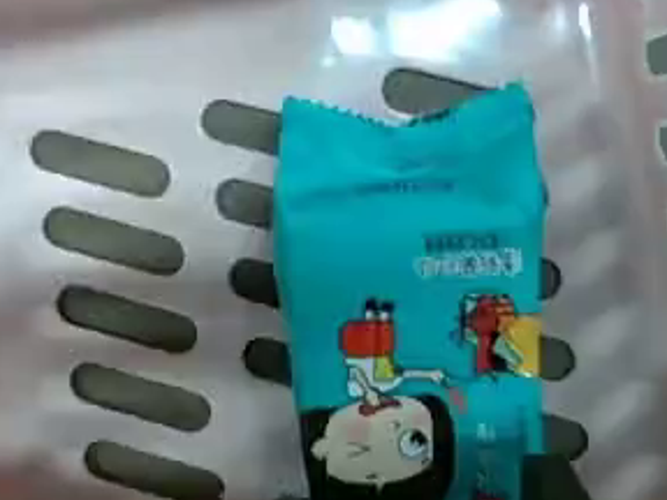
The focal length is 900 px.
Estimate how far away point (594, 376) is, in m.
0.20
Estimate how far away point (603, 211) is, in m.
0.20
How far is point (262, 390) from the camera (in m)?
0.20
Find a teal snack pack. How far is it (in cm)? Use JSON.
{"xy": [413, 376], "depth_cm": 16.6}
